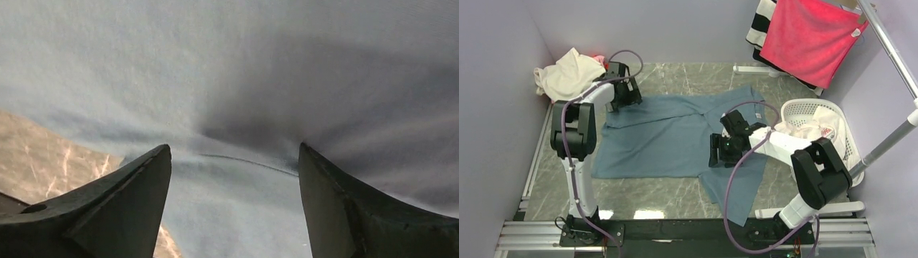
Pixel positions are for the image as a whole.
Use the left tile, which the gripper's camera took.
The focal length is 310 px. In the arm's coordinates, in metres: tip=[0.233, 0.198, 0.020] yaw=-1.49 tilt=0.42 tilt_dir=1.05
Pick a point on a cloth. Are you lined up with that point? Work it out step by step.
Cloth: pixel (247, 43)
Going straight down, the gripper lands at: (242, 137)
Gap right in the image ~ 0.003 m
Gap up in the image ~ 0.051 m
Image right, in the arm's axes = (cos(yaw), sin(yaw)) = (cos(-1.49), sin(-1.49)) = (0.081, -0.997)
Image up, in the arm's axes = (-sin(yaw), cos(yaw)) = (0.997, 0.081)
Move = gap right * image right + gap up * image up = 0.003 * (0.081, -0.997) + 0.051 * (0.997, 0.081) = (0.051, 0.001) m
Target = tip + move = (0.233, 0.198) + (0.051, 0.001) = (0.284, 0.199) m
Distance to move = sqrt(0.051**2 + 0.001**2) = 0.051 m
Lined up (within 0.02 m)? 0.051 >= 0.02, so no
